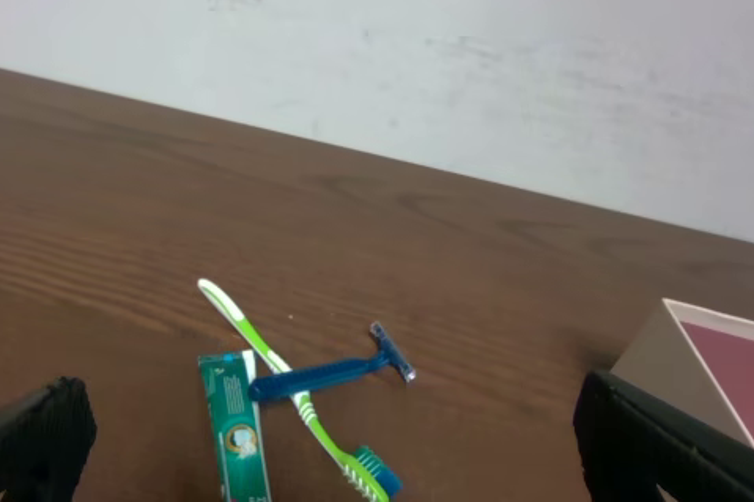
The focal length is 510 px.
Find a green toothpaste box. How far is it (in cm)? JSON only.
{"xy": [225, 369], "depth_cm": 29.2}
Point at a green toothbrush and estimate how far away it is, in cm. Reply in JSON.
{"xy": [361, 479], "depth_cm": 25.3}
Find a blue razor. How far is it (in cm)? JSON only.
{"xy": [277, 386], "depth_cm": 28.5}
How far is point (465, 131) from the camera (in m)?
0.592
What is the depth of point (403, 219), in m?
0.503
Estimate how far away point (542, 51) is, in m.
0.534
